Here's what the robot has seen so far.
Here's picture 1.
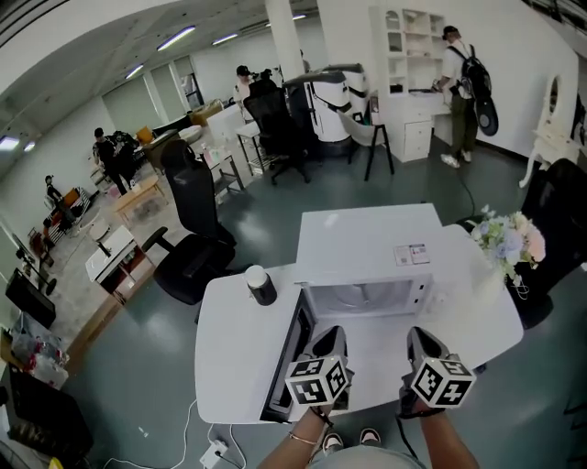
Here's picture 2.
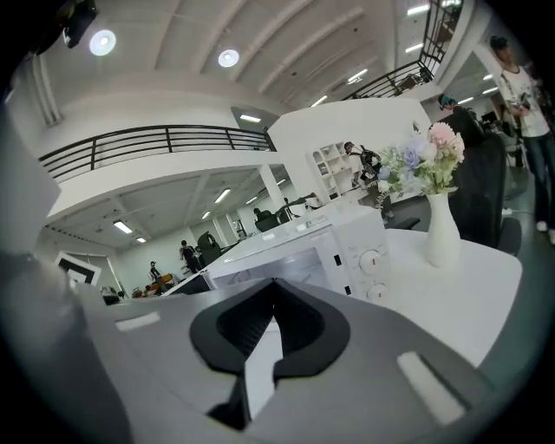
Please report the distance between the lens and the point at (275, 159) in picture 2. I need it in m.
3.79 m

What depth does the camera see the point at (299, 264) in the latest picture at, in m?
0.55 m

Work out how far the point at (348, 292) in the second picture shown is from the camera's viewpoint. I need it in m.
0.25 m

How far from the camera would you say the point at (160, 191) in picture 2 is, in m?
2.42 m

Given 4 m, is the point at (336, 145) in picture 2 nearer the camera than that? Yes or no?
yes

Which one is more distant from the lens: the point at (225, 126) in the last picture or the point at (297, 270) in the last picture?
the point at (225, 126) in the last picture

